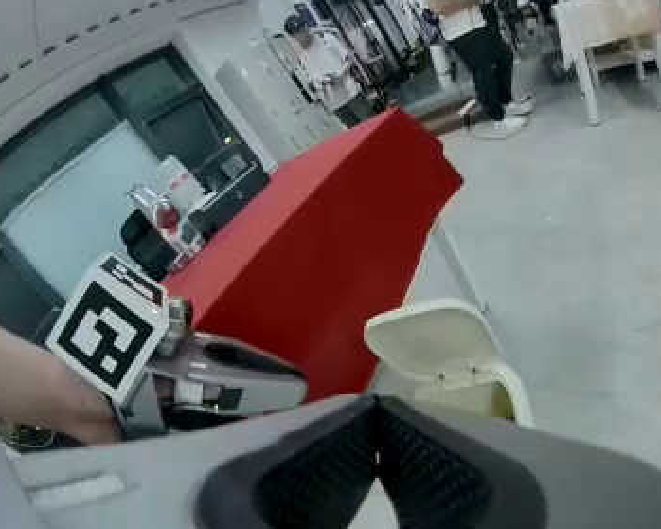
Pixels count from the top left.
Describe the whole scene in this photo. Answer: The view looks past dark gripper jaws at a tilted indoor room with a table covered in red and a pale bin with its lid open beside it. On the left, a hand is by another gripper device that carries a black-and-white marker cube. People are standing in the background on a light grey floor.
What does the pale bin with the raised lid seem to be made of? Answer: Plastic
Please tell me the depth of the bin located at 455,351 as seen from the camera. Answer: About 0.44 m from the camera.
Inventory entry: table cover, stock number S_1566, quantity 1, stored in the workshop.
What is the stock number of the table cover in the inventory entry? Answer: S_1566
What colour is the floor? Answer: Light grey
